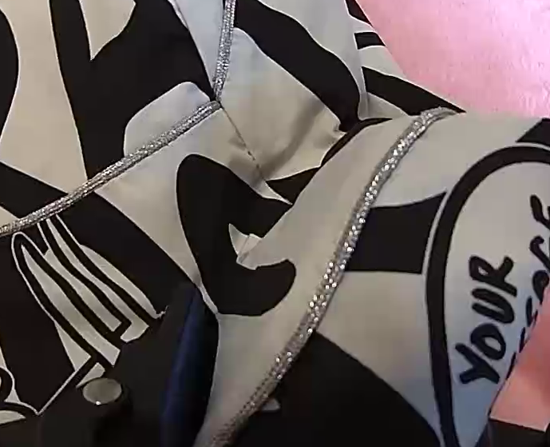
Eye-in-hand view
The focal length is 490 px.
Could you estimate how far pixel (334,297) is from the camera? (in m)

0.075 m.

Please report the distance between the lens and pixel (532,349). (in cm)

15.5 cm.

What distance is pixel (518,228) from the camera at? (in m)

0.075 m.

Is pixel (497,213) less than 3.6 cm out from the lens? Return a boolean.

False

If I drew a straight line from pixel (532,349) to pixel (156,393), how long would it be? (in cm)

13.8 cm.

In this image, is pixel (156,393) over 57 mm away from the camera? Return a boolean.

True

